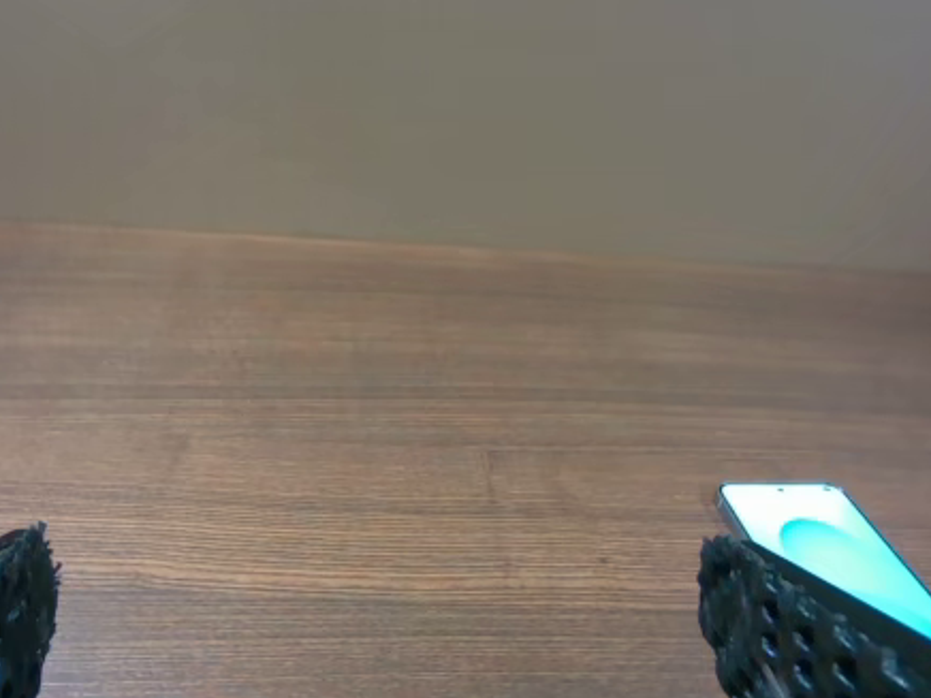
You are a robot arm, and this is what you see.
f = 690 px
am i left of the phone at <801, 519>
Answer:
Yes
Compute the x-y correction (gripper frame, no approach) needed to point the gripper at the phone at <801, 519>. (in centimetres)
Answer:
20.7 centimetres to the right and 16.8 centimetres down.
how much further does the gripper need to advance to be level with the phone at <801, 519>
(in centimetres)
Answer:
Approx. 19.8 centimetres.
